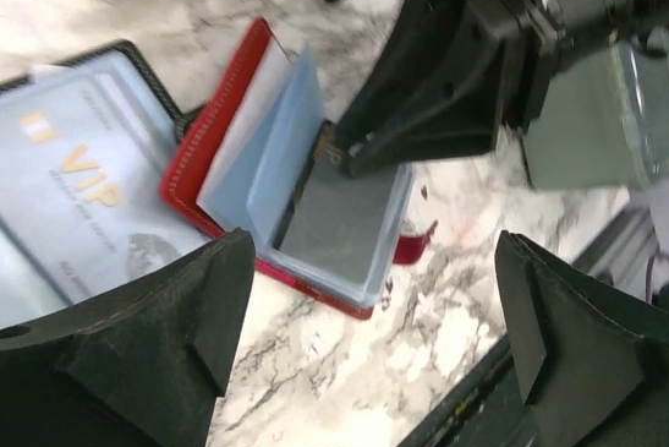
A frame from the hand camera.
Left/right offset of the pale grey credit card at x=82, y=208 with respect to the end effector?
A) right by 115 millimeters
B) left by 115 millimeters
B) left by 115 millimeters
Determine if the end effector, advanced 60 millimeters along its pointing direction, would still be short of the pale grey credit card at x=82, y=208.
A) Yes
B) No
B) No
